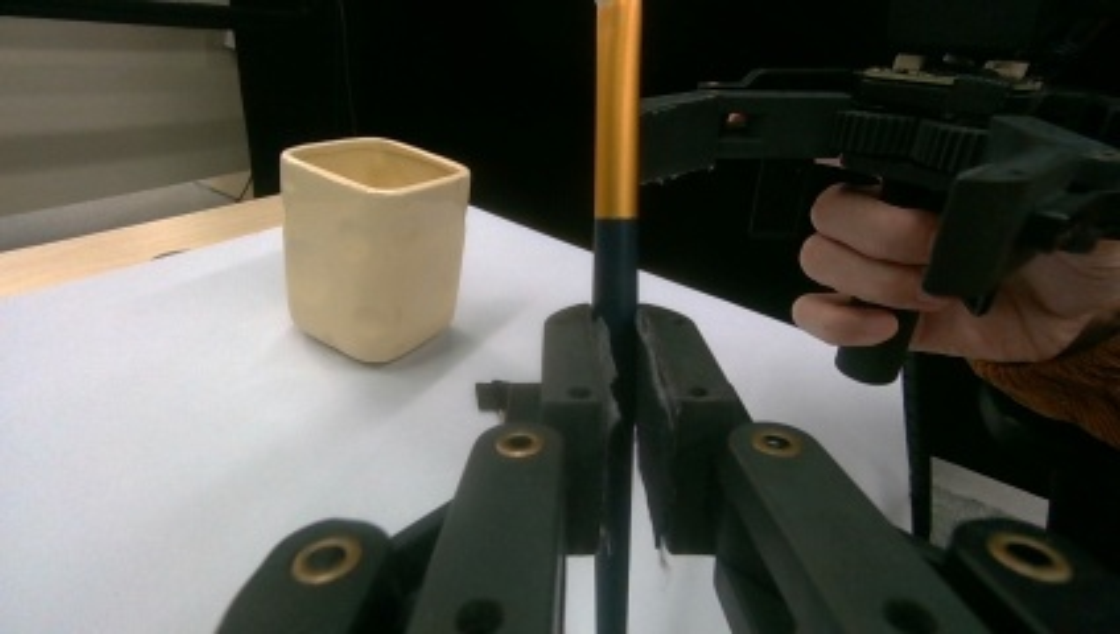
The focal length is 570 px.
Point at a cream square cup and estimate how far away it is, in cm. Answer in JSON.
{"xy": [376, 194], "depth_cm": 27.9}
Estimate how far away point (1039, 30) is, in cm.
15.8
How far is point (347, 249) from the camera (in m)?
0.295
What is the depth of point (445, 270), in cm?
33.8
